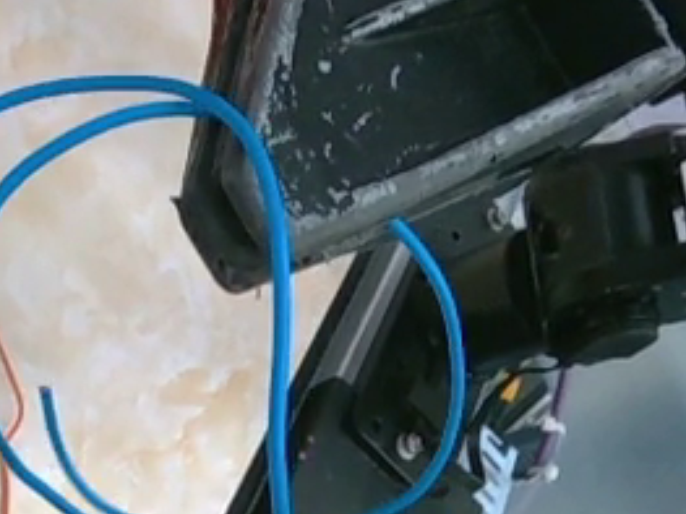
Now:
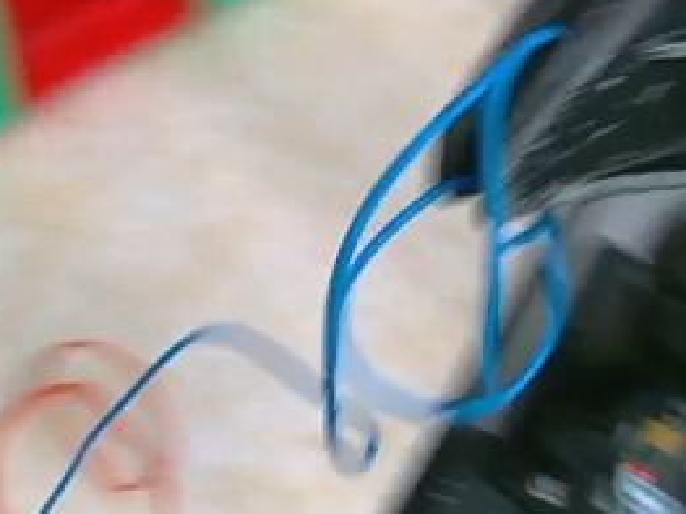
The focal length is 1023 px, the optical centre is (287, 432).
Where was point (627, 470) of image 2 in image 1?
[487, 429]
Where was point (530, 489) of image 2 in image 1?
[390, 446]
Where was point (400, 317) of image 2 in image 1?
hidden
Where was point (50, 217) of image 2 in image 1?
out of view
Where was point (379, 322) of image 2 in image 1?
hidden
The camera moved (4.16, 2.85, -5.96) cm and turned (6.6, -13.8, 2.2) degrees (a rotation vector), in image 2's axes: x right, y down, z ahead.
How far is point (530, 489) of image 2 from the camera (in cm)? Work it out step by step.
In image 1: (390, 446)
Lens distortion: small
Without the rotation = (390, 446) rotated by (-6.6, 13.8, -2.2) degrees = (655, 560)
Shift in x = 655 - 530 = 125 px
Pixels from centre = 655 - 287 = 368 px
Depth = (focal length * move right - pixels from centre * move ahead) / shift = (1023 * 4.16 - 368 * (-5.96)) / 125 = (4255.68 - (-2193.28)) / 125 = 6448.96 / 125 = 51.6 cm
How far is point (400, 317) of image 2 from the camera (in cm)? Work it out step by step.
In image 1: hidden, so can't triangulate
Estimated depth ~ 52.9 cm
